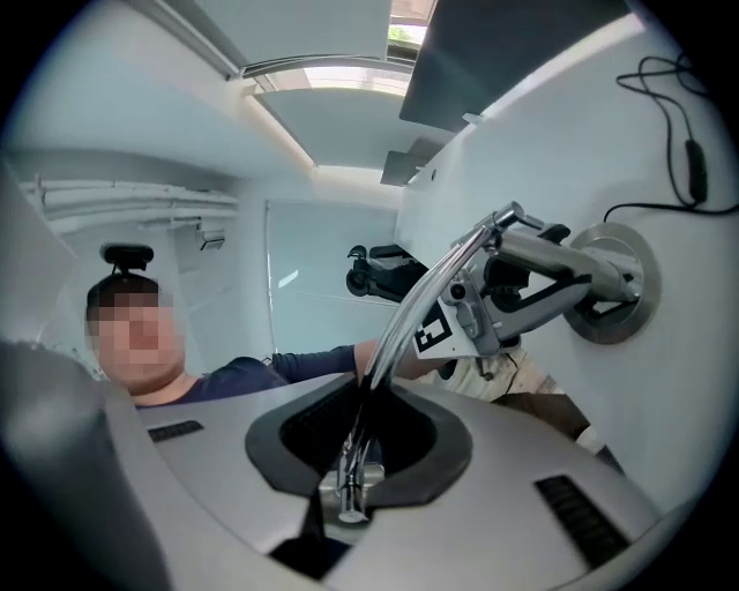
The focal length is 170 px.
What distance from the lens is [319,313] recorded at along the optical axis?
2.449 m

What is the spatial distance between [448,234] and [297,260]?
1964 mm

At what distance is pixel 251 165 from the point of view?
4.191 ft

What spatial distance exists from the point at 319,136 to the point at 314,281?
164.7 cm

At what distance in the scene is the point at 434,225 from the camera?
81.0cm

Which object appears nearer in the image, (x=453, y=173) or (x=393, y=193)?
(x=453, y=173)

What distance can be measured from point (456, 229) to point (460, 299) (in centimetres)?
53.8

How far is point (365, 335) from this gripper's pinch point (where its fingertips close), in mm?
2534

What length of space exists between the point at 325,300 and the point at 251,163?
181.6cm

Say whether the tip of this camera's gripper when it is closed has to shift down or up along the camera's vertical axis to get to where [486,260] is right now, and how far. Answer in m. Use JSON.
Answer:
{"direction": "up", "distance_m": 0.086}

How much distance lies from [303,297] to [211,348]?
1.853 metres

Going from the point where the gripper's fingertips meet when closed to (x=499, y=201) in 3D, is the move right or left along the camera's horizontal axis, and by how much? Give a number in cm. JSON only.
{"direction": "right", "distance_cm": 35.3}

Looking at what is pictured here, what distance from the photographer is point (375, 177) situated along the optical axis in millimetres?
1780

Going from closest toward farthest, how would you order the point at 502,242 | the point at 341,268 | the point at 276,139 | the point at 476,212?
the point at 502,242
the point at 476,212
the point at 276,139
the point at 341,268

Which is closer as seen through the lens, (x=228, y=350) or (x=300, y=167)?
(x=300, y=167)

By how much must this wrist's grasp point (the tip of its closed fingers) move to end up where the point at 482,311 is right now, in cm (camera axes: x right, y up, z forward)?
(12.8, 3.2, 5.9)

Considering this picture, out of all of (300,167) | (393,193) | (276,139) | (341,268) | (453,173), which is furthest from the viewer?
(341,268)

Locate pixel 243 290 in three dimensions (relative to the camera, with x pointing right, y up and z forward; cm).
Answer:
(-189.2, 1.5, 230.9)

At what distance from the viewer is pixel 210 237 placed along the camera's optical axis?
1.791m

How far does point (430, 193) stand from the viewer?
893mm

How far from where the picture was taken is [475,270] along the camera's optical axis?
7.08 inches

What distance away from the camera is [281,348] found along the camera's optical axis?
8.891ft

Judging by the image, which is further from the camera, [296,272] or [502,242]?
[296,272]

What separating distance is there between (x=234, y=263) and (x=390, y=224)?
2.248m

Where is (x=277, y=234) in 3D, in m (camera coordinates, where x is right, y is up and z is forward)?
(-1.160, 0.724, 2.034)

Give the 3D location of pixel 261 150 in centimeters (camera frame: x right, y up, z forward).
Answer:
(-79.5, 105.1, 96.7)

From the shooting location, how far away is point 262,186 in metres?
1.780
